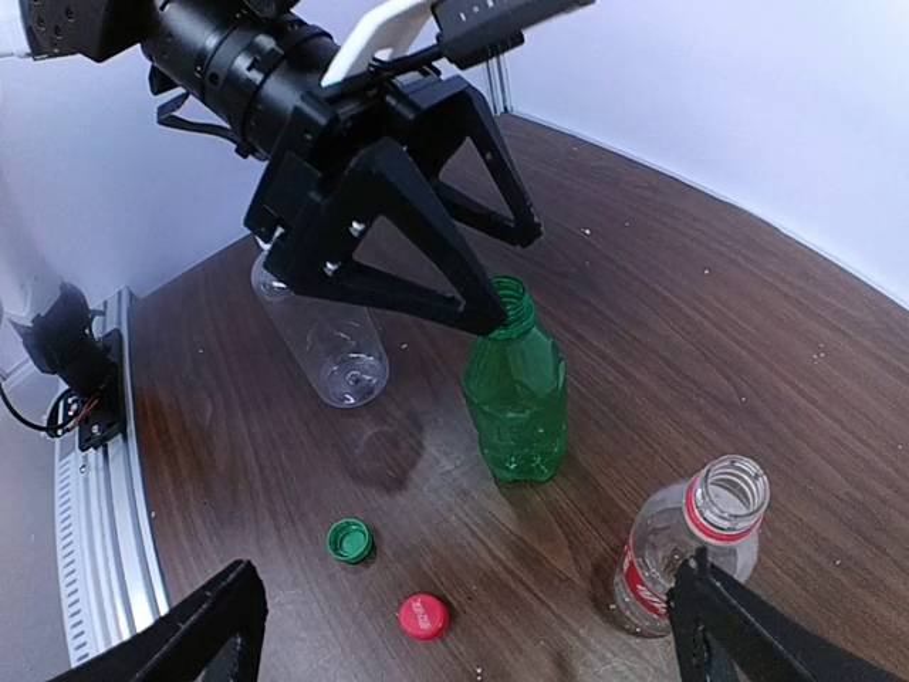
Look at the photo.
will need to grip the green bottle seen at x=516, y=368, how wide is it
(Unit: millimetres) It's about 55mm across.
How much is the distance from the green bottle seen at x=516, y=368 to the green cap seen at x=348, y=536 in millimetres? They're about 181mm apart.
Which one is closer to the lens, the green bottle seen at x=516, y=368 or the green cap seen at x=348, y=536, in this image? The closer one is the green bottle.
